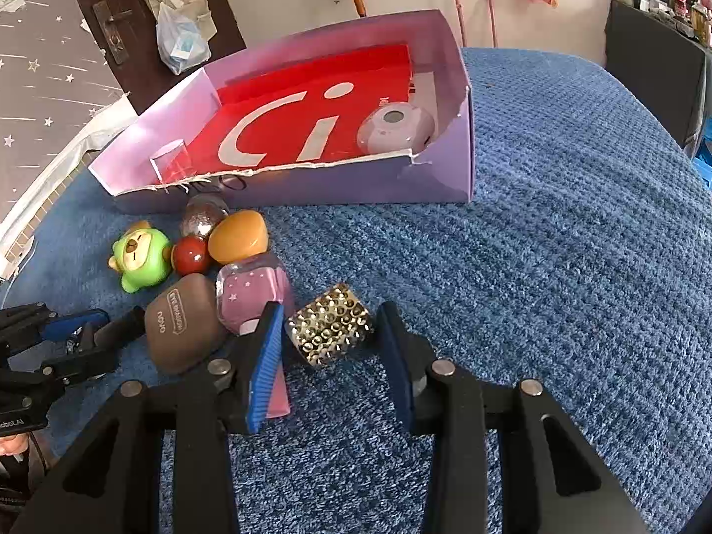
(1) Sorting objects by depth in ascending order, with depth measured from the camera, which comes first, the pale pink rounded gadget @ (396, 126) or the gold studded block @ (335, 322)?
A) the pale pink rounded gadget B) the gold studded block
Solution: B
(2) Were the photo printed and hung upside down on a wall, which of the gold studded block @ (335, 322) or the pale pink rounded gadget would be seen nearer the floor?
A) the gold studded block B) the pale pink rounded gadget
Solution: B
